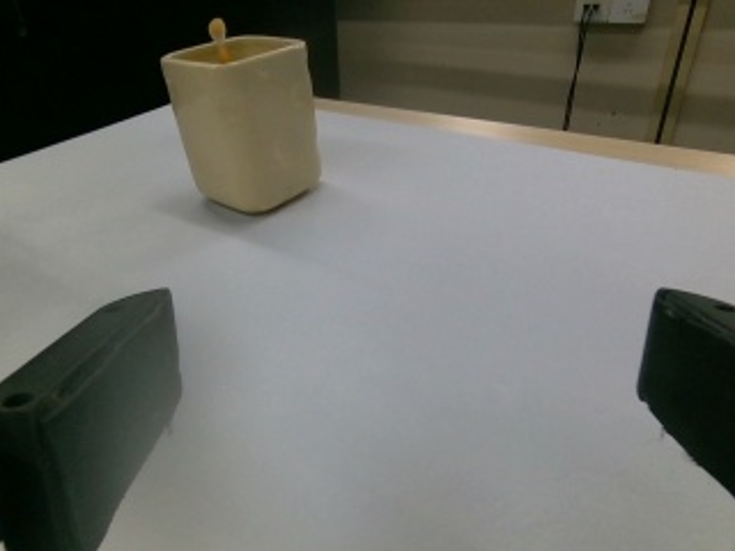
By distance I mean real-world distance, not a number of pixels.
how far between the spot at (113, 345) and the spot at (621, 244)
My estimate is 30.4 cm.
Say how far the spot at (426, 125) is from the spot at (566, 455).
Approximately 43.8 cm.
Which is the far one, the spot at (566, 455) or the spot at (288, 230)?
The spot at (288, 230) is the farther one.
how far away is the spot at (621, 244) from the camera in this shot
It's about 30.5 cm away.
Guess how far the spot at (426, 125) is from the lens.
Estimated at 55.8 cm.
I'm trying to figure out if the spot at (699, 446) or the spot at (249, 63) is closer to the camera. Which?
The spot at (699, 446) is closer to the camera.
